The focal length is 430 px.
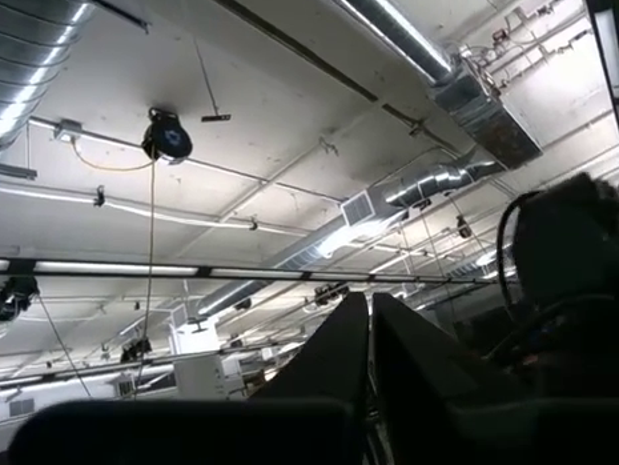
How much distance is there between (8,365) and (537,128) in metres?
4.972

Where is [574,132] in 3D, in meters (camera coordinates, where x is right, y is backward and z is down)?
(2.057, -3.232, -0.774)

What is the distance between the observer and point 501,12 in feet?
7.107

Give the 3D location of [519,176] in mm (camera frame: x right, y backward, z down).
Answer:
(1857, -3710, -492)

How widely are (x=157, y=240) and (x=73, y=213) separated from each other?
669 mm

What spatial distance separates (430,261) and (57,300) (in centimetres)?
353.1

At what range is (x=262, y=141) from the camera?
2.642 metres

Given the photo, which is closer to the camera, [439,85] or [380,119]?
[439,85]

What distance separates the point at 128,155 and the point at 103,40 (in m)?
0.744

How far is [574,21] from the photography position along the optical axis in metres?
2.241

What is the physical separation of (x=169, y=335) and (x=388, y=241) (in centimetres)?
243.4

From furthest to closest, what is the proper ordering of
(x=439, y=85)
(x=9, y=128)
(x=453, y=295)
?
(x=453, y=295) > (x=439, y=85) > (x=9, y=128)

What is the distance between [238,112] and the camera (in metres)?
2.364

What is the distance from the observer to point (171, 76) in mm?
2026

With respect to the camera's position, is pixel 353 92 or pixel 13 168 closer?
pixel 13 168

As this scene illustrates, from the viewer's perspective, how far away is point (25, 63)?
4.556 ft

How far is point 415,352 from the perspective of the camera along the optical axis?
0.071 m

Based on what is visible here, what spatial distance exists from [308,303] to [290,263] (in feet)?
3.880

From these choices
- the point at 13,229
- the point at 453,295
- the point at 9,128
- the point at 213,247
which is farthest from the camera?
the point at 453,295

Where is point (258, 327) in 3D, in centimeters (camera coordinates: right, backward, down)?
(-56.7, -490.6, 107.1)

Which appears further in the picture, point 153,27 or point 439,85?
point 439,85

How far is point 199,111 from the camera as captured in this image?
2277mm

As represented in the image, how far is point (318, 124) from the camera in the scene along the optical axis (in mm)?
2623
